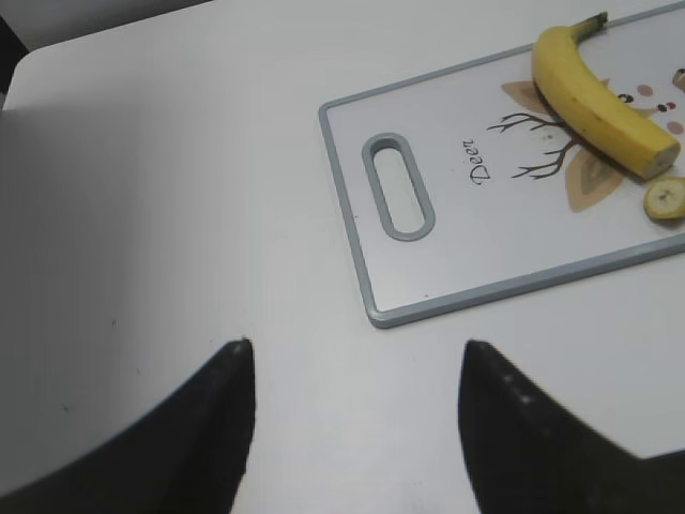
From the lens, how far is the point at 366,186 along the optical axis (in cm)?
41.9

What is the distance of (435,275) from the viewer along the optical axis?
1.186 feet

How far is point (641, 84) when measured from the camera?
41.8cm

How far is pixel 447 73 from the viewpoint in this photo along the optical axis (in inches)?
18.49

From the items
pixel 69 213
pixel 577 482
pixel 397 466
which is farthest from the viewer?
pixel 69 213

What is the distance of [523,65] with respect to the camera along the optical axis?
456 mm

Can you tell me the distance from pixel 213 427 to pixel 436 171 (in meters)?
0.346

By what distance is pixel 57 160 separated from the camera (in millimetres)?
517

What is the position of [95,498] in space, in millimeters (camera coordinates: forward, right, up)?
(63, -29, -31)

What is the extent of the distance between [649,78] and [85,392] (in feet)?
1.588

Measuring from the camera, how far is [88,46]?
0.622 metres

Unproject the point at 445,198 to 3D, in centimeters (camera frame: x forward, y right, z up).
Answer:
(39.6, 7.8, 3.0)

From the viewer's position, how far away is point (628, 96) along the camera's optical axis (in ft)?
1.358

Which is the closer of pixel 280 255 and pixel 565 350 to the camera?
pixel 565 350

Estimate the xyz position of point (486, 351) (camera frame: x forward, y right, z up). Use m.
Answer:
(0.110, 0.030, -0.024)

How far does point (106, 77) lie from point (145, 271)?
276 millimetres

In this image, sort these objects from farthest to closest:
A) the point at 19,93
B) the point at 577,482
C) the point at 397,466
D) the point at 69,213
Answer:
1. the point at 19,93
2. the point at 69,213
3. the point at 397,466
4. the point at 577,482

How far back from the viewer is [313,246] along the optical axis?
39.9 centimetres

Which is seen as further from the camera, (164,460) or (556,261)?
(556,261)

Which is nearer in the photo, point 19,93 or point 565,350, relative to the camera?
point 565,350

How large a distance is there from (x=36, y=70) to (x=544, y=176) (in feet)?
1.871

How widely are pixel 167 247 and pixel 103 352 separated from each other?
92 mm

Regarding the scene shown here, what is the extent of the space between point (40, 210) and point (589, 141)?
1.537 ft
